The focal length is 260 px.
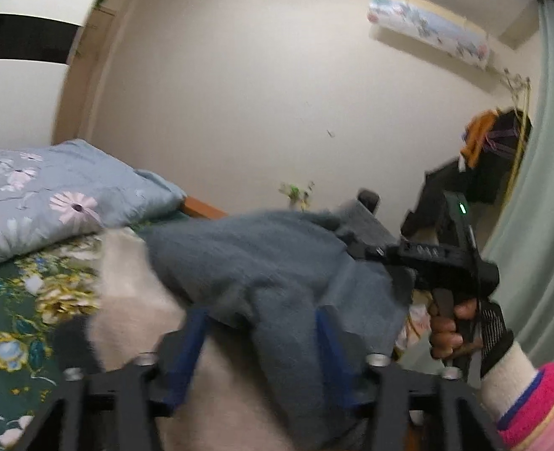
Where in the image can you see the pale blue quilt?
(22, 205)

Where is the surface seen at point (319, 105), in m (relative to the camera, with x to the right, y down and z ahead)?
(0.317, -0.863, 1.708)

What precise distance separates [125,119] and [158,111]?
1.666 ft

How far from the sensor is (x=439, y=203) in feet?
4.553

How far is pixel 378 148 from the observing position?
1.650m

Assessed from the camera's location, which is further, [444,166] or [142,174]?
[444,166]

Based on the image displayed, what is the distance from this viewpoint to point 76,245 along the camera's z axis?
49.1 centimetres

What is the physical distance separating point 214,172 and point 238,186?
0.261m

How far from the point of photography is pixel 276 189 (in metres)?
1.954

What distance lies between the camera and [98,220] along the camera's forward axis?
1.831ft

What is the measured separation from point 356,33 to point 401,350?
2079 mm

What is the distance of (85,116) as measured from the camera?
2.444 metres

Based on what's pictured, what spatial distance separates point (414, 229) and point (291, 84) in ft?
4.352

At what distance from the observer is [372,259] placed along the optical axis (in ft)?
0.809

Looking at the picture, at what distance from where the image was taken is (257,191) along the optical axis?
200.3 cm

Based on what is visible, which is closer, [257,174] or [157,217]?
[157,217]

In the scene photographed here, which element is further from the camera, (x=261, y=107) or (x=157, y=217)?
(x=261, y=107)

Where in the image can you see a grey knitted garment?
(270, 264)

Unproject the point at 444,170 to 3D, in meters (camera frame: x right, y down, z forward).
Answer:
(1.119, -0.381, 1.443)
